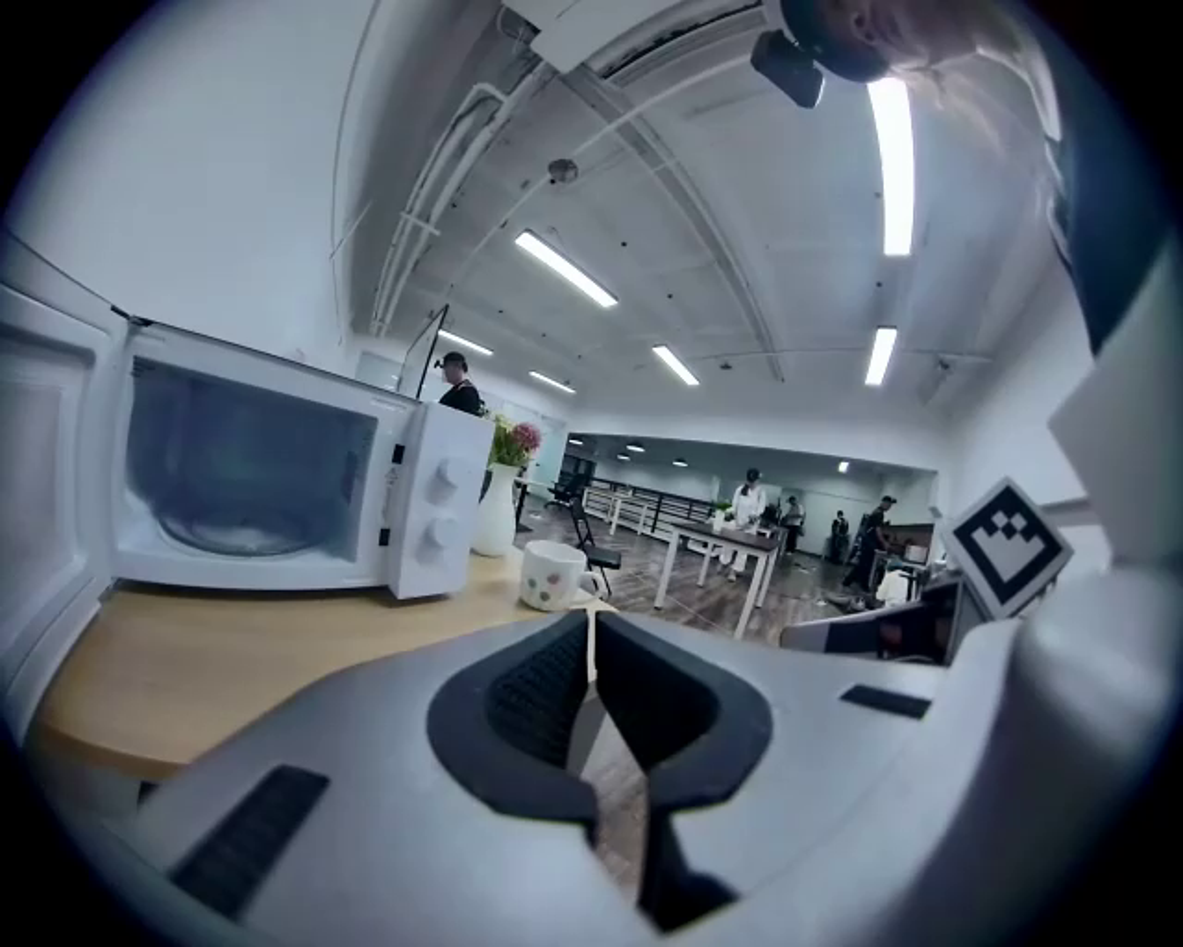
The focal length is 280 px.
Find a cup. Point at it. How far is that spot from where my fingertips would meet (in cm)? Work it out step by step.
Where the fingertips would meet: at (608, 600), depth ≈ 11.0 cm
Cup: at (549, 574), depth ≈ 39.1 cm
Ahead = object depth − fingertip depth = 39.1 − 11.0 = 28.1 cm
Right of the fingertips ≈ -6.6 cm
Down from the fingertips ≈ 9.6 cm
Total distance = √(ahead² + right² + down²) = √(28.1² + (-6.6)² + 9.6²) = 30.4 cm
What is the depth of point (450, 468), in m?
0.308
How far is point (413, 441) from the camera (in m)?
0.297
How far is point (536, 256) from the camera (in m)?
2.171
